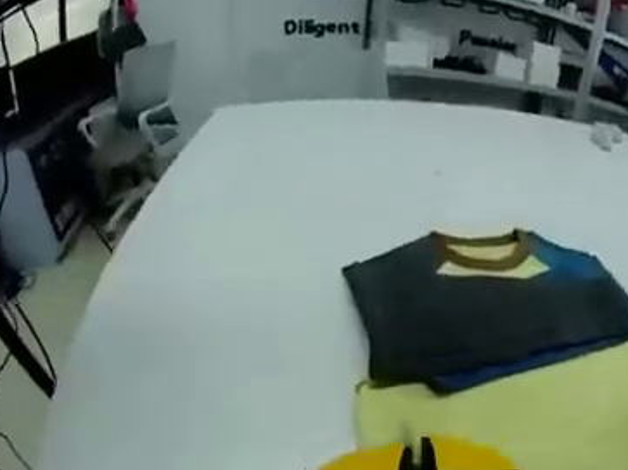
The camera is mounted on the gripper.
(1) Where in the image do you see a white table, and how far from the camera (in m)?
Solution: column 217, row 294, 0.382 m
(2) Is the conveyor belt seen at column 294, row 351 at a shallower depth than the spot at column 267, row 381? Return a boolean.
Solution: No conveyor belt in this image
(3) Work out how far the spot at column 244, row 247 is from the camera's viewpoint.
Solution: 0.448 m
